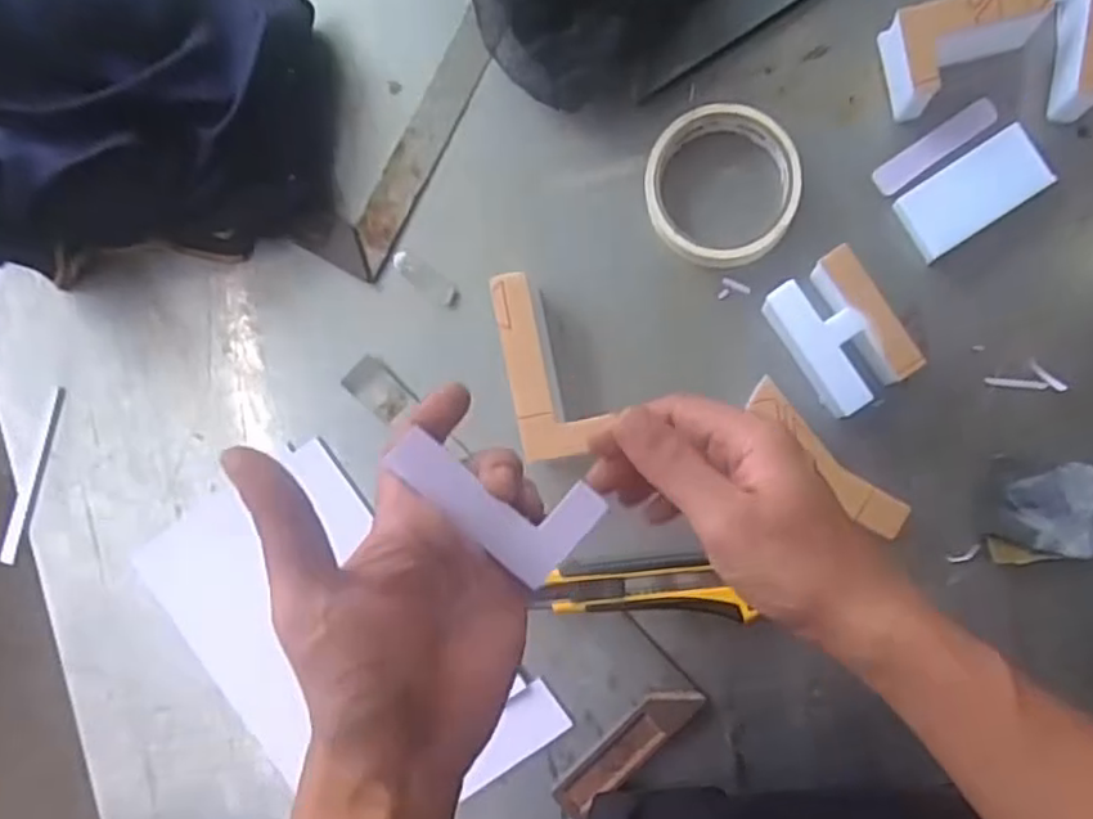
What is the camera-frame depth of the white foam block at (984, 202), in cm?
50.8
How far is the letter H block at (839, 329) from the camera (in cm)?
50.5
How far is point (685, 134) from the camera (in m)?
0.499
